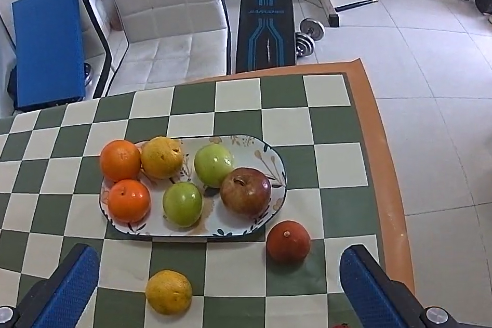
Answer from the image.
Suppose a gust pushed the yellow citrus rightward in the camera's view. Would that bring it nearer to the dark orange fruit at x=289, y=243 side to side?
yes

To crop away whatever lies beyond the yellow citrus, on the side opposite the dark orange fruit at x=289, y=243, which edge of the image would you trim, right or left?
left

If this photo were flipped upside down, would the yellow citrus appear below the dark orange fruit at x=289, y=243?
yes

